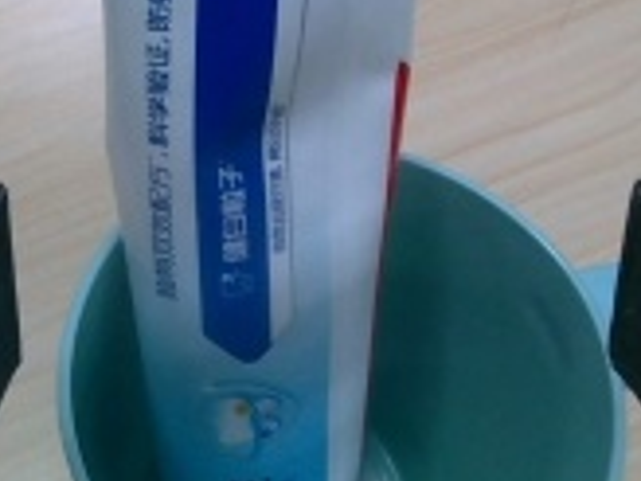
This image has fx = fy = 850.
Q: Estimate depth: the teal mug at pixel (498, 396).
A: 7.1 in
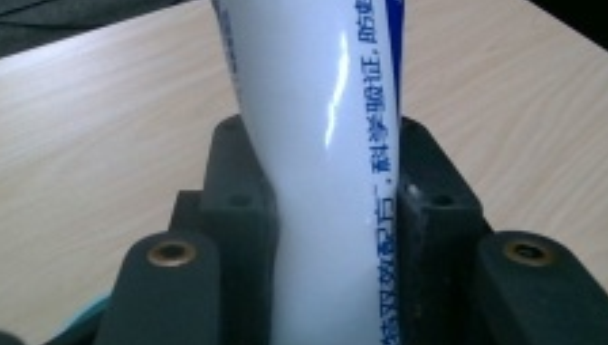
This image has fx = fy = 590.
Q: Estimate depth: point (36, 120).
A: 14.0 in
